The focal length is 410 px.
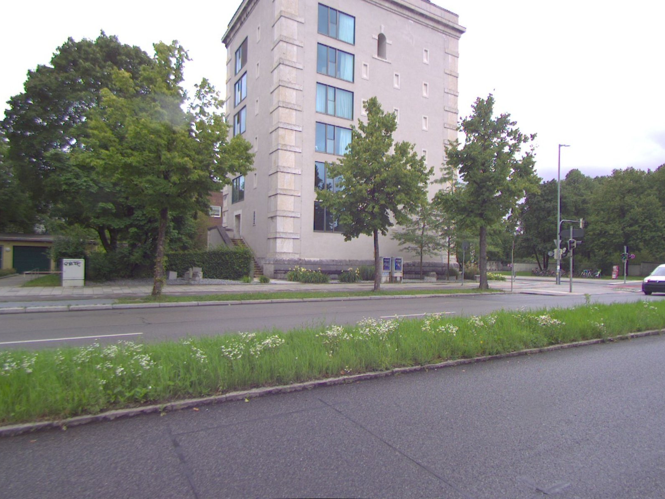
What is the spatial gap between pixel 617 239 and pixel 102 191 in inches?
2367

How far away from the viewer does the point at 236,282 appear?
21.3 metres

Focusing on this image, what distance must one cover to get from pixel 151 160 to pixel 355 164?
8532mm

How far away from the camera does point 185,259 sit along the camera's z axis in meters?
23.4

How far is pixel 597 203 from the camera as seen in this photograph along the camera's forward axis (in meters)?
57.2

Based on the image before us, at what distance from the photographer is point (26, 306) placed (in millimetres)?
11948

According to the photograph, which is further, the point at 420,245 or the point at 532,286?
the point at 420,245

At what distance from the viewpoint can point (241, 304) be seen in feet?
45.2

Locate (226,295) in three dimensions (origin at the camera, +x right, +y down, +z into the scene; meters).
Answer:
(-4.01, 1.69, 15.41)

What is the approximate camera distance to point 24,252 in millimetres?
32899

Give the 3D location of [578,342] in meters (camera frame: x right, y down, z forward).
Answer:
(4.32, 1.57, 7.28)

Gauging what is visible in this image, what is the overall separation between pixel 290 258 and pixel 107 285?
42.8 feet

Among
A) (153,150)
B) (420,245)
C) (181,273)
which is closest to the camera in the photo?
(153,150)

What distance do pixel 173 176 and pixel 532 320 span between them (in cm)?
1040

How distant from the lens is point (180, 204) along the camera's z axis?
14.7 m

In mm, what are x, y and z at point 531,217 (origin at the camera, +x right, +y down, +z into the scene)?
(29028, -4428, 60439)

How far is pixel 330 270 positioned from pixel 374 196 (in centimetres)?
1072

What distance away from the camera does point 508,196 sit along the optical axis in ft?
75.7

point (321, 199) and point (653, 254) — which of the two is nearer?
point (321, 199)

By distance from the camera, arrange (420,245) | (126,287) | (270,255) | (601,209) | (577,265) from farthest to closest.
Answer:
(577,265) > (601,209) > (420,245) > (270,255) > (126,287)

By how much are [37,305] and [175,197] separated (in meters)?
5.09

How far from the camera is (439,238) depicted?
36620 mm

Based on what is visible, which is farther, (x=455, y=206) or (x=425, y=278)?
(x=425, y=278)
